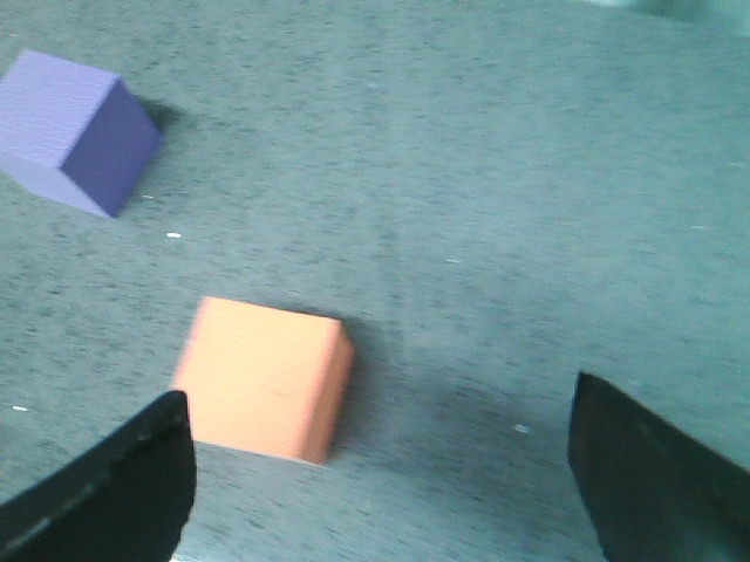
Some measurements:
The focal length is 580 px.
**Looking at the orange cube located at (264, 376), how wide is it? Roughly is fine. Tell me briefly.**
Around 6 cm, I'd say.

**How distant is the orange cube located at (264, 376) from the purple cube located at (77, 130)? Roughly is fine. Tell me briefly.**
Just about 16 cm.

